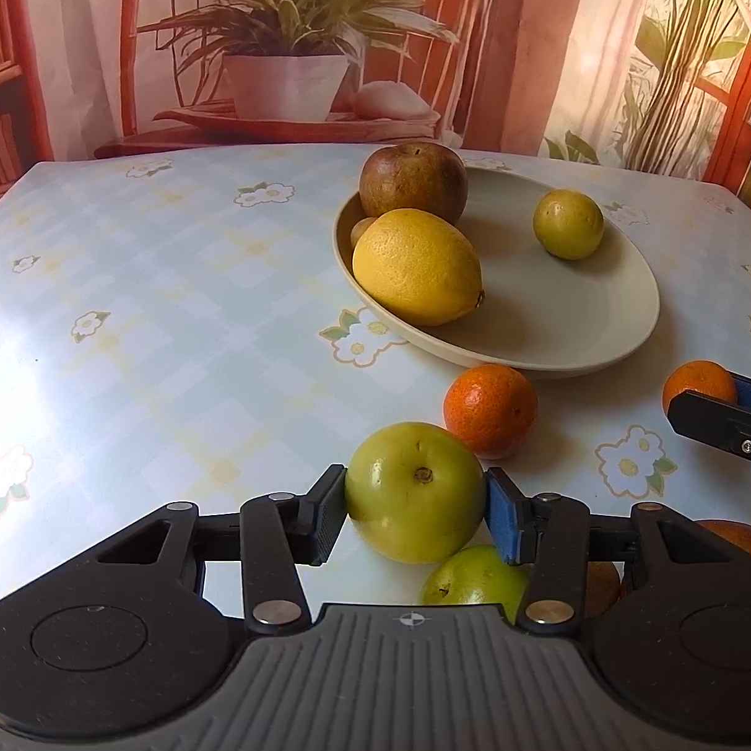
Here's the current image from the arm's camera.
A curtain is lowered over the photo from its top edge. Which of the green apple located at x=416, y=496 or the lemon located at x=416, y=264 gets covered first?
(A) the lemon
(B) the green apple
(A)
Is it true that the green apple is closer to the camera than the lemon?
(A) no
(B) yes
(B)
